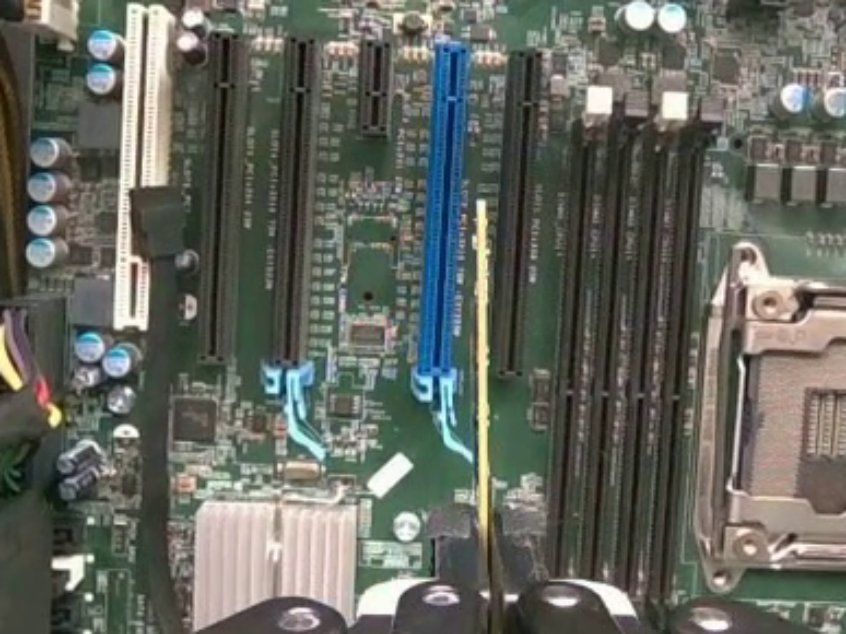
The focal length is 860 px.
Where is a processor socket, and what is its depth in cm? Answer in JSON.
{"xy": [829, 377], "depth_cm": 24.7}
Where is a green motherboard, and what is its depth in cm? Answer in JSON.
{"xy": [729, 162], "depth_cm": 24.6}
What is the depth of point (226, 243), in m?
0.233
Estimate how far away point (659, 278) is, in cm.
24.4
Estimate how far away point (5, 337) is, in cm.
21.2
